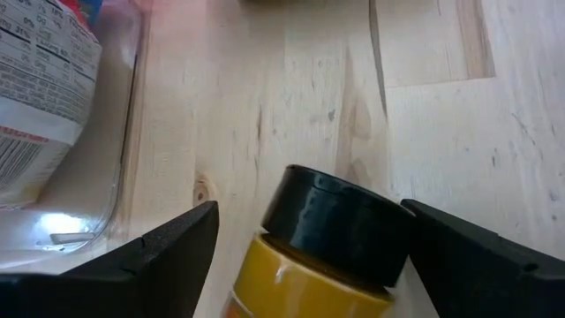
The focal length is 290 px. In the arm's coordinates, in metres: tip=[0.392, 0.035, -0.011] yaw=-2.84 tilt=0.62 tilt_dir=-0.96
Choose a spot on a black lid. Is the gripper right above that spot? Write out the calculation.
Black lid: pixel (340, 225)
Going straight down, the gripper lands at: (311, 211)
Gap right in the picture ≈ 0.011 m
Gap up in the picture ≈ -0.005 m
Picture right, in the arm's axes = (cos(yaw), sin(yaw)) = (cos(-2.84), sin(-2.84)) = (-0.955, -0.297)
Picture up, in the arm's axes = (-sin(yaw), cos(yaw)) = (0.297, -0.955)
Move = gap right × picture right + gap up × picture up = 0.011 × (-0.955, -0.297) + (-0.005) × (0.297, -0.955) = (-0.012, 0.002) m
Target = tip + move = (0.392, 0.035) + (-0.012, 0.002) = (0.380, 0.037) m
Distance to move = √((-0.012)² + 0.002²) = 0.012 m
Lined up (within 0.02 m)? 0.012 < 0.02, so yes
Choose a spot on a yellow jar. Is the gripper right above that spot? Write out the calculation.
Yellow jar: pixel (291, 287)
Going straight down, the gripper lands at: (311, 211)
Gap right in the picture ≈ -0.002 m
Gap up in the picture ≈ -0.021 m
Picture right, in the arm's axes = (cos(yaw), sin(yaw)) = (cos(-2.84), sin(-2.84)) = (-0.955, -0.297)
Picture up, in the arm's axes = (-sin(yaw), cos(yaw)) = (0.297, -0.955)
Move = gap right × picture right + gap up × picture up = -0.002 × (-0.955, -0.297) + (-0.021) × (0.297, -0.955) = (-0.004, 0.021) m
Target = tip + move = (0.392, 0.035) + (-0.004, 0.021) = (0.388, 0.056) m
Distance to move = √((-0.004)² + 0.021²) = 0.021 m
Lined up (within 0.02 m)? 0.021 ≥ 0.02, so no
